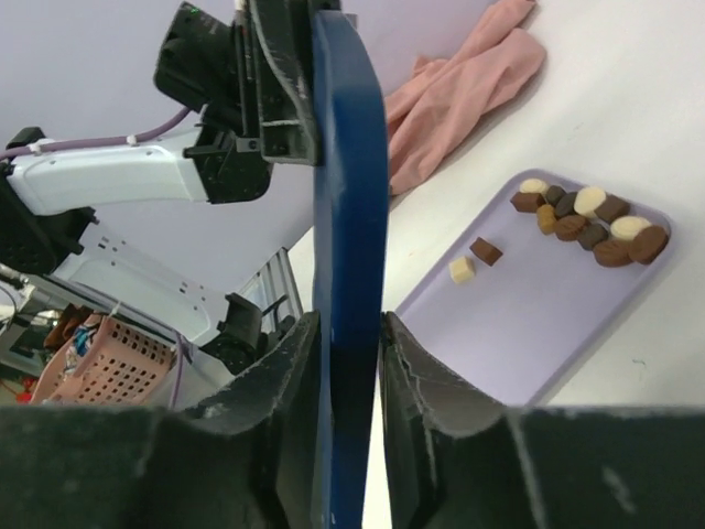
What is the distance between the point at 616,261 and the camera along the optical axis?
0.43 m

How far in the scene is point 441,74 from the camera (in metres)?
0.74

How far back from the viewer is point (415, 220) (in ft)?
2.27

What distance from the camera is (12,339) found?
901 millimetres

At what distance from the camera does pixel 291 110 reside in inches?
11.85

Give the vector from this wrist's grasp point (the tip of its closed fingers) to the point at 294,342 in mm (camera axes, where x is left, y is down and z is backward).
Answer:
(14, 3, 23)

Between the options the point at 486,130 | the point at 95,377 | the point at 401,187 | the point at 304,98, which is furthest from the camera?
the point at 95,377

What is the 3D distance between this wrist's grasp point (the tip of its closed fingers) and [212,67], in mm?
297

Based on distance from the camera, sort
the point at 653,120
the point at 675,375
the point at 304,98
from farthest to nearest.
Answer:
1. the point at 653,120
2. the point at 675,375
3. the point at 304,98

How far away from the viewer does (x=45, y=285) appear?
2.747 feet

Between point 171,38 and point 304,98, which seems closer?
point 304,98

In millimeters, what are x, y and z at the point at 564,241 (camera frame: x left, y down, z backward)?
(-218, -23, -488)

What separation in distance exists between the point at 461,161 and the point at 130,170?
0.45 meters

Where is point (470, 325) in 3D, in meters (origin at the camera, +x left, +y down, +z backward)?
(-0.129, 0.066, -0.516)

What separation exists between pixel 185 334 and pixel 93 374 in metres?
0.49

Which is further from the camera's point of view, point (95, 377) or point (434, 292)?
point (95, 377)

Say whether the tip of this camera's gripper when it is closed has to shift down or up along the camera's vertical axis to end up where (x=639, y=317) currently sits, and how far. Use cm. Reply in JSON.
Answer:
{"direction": "down", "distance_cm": 2.8}

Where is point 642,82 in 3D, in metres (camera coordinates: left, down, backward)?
(-0.327, -0.205, -0.531)

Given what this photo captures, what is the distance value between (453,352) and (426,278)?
0.371 ft

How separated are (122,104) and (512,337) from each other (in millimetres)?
681

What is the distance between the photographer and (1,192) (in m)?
0.43

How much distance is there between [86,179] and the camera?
0.44 meters

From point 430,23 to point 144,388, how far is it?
914 millimetres

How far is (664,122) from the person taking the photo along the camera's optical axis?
0.48m

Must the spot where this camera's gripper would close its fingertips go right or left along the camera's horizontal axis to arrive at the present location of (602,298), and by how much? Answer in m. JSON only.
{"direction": "right", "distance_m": 0.227}

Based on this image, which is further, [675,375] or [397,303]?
[397,303]

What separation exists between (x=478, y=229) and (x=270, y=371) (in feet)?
1.72
